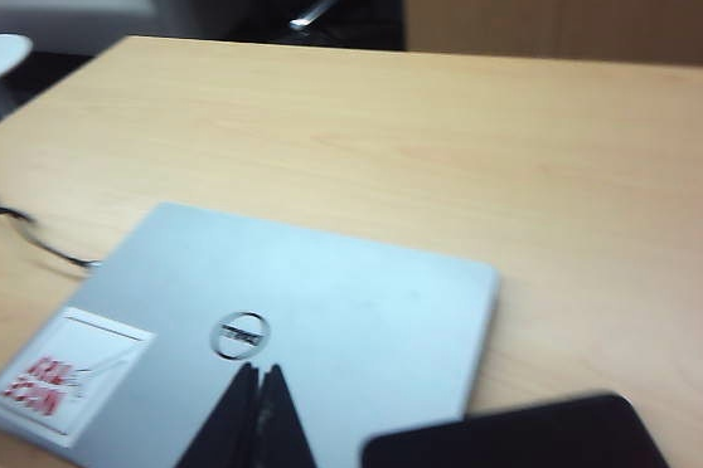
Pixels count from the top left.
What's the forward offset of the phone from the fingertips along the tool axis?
14.2 cm
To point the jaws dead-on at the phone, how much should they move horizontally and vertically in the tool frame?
right: 16.6 cm, down: 22.0 cm
